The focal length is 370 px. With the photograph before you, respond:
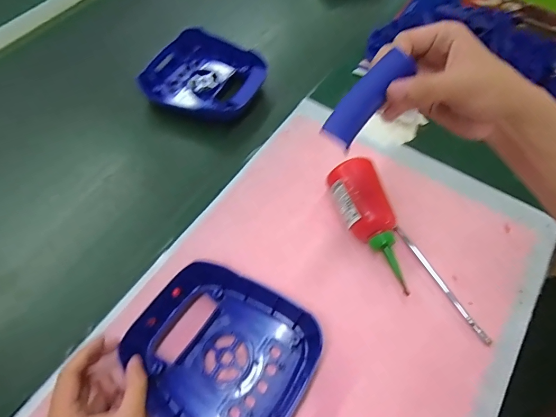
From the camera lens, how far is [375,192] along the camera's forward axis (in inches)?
17.93

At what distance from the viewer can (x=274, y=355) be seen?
39.9 cm

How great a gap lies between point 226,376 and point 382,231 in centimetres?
23.8

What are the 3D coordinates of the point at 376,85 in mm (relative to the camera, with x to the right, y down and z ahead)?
(74, -92, 278)

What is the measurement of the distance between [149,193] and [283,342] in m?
0.293

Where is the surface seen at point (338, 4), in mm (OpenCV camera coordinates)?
(123, -416, 758)

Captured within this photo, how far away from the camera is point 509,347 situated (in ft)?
1.335

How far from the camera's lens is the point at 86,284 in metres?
0.483

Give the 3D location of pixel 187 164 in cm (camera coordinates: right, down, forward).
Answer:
(-13.9, -6.7, 57.2)

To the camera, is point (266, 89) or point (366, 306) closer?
point (366, 306)

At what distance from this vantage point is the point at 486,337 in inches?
16.27

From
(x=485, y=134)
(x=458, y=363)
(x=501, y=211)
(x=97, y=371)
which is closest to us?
(x=485, y=134)

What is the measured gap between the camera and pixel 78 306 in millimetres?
470

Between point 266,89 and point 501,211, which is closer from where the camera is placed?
point 501,211

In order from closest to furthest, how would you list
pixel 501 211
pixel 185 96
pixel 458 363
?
pixel 458 363
pixel 501 211
pixel 185 96

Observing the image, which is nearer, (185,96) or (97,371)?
(97,371)

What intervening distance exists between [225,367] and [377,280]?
0.679 feet

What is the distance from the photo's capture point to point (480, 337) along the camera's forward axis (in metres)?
0.415

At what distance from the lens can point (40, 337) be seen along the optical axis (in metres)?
0.452

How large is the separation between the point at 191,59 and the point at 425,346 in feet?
1.861

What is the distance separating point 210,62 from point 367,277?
1.473 feet

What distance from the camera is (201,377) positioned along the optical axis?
385mm

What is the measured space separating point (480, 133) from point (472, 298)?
0.221 m
